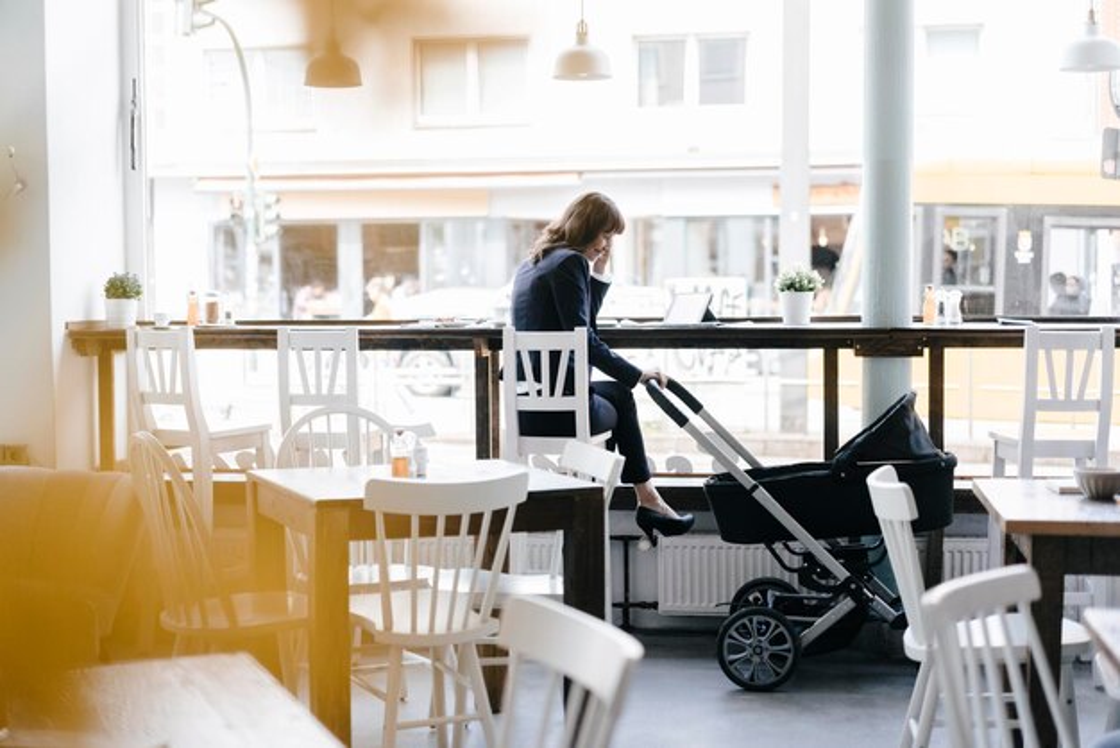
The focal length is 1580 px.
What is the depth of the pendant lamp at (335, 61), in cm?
670.7
